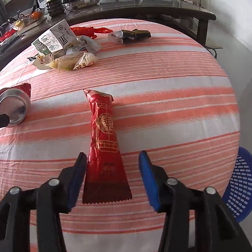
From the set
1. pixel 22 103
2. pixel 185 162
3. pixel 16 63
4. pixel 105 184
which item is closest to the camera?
pixel 105 184

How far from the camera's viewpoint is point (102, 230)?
103mm

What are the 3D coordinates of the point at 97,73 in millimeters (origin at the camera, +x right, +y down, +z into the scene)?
(-47, -90, 218)

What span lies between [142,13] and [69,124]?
56.4 cm

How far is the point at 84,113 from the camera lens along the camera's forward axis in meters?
0.176

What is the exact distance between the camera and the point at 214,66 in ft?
0.716

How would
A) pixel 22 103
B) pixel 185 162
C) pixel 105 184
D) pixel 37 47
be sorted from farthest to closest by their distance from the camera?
pixel 37 47 > pixel 22 103 > pixel 185 162 > pixel 105 184

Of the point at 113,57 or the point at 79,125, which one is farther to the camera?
the point at 113,57

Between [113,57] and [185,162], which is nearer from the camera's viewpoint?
[185,162]

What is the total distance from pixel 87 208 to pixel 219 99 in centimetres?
23.0

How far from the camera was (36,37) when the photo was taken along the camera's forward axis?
406 mm

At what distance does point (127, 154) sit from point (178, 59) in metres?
0.207

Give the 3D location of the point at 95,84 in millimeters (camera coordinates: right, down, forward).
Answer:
(-48, -65, 204)

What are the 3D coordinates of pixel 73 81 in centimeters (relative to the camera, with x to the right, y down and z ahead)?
(-8.9, -7.7, 21.3)

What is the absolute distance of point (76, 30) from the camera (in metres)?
0.221

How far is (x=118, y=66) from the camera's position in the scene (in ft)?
0.735

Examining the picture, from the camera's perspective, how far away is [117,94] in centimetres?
18.9

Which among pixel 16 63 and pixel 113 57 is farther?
pixel 16 63

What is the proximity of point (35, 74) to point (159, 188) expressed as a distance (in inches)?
12.61

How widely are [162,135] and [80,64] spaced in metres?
0.183

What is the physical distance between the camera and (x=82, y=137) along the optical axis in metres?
0.157

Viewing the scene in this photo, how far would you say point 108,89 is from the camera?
0.641 ft

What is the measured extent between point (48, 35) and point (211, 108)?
0.287 metres
